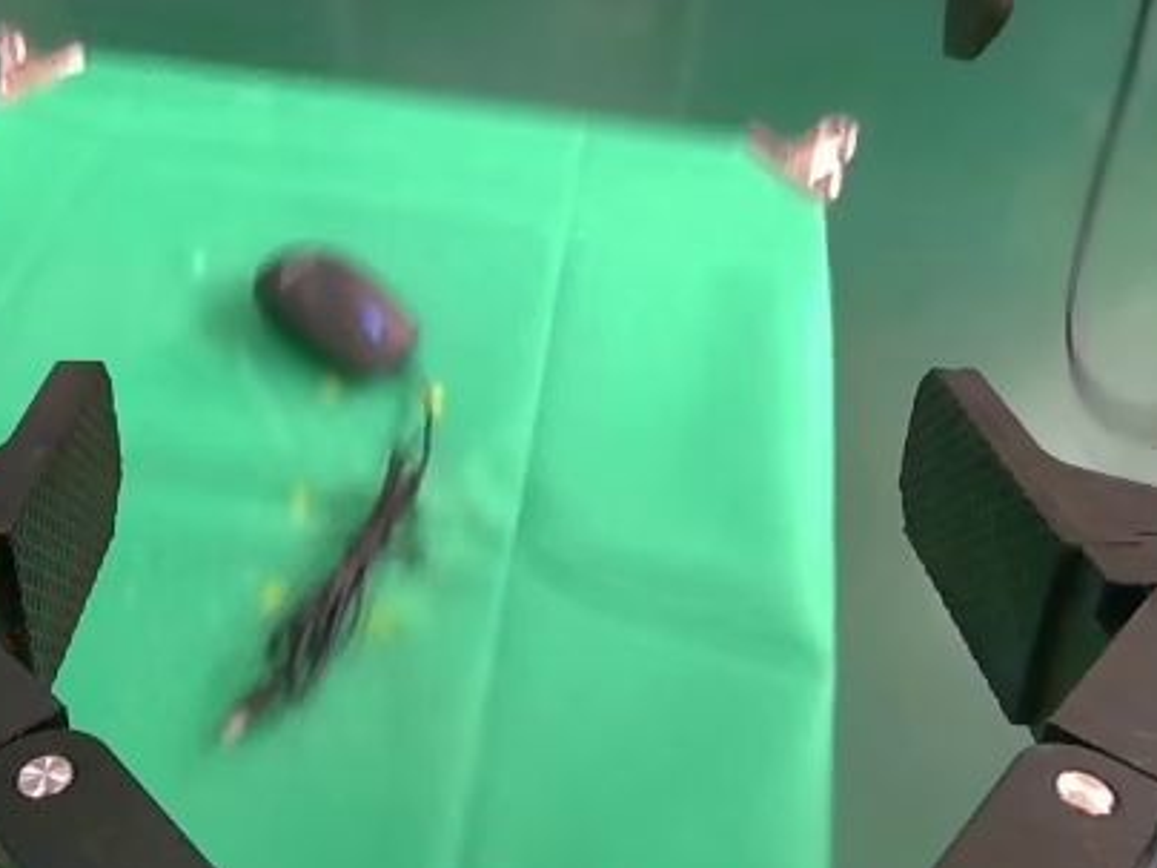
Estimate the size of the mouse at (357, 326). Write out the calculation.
Actual span ≈ 9.0 cm
Opposite edges: (270, 262), (406, 362)
Apparent span = √((406 - 270)² + (362 - 262)²) = 169 px
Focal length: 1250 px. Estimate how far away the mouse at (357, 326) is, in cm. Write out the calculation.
Distance from the camera = focal length · actual span / apparent span = 1250 · 9.0 / 169 = 66.6 cm
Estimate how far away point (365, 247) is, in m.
0.713
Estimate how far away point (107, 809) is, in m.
0.083
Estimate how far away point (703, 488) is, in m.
0.608
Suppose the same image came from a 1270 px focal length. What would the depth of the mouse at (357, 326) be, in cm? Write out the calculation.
Distance from the camera = focal length · actual span / apparent span = 1270 · 9.0 / 169 = 67.6 cm
